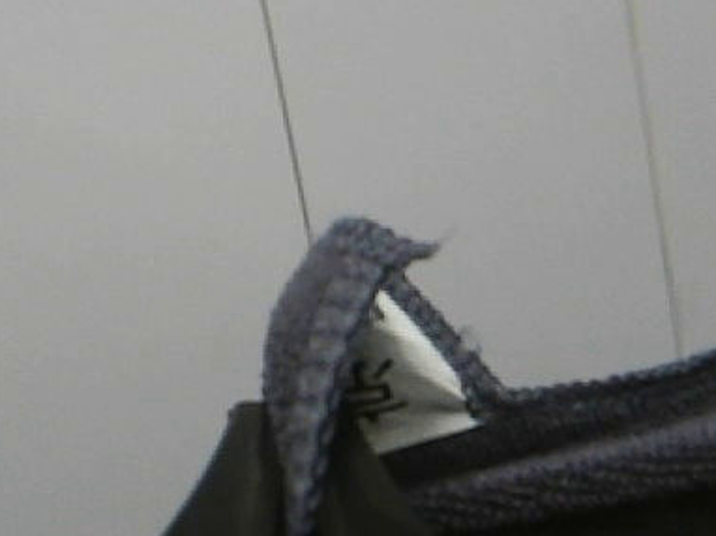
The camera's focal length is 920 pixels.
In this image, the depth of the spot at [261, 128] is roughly 822 mm.
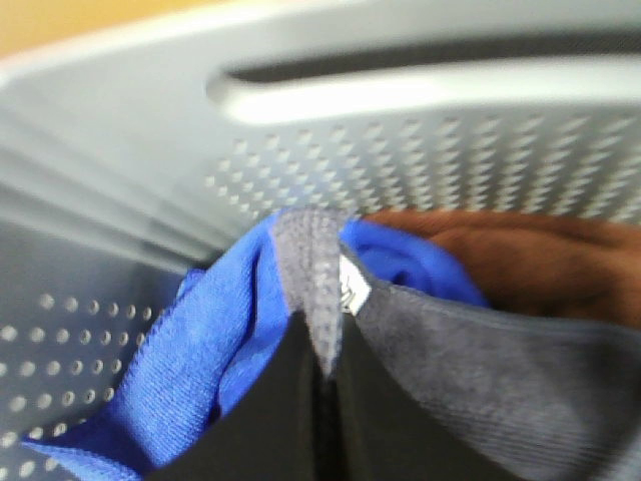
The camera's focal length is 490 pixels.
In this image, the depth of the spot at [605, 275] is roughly 179 mm.
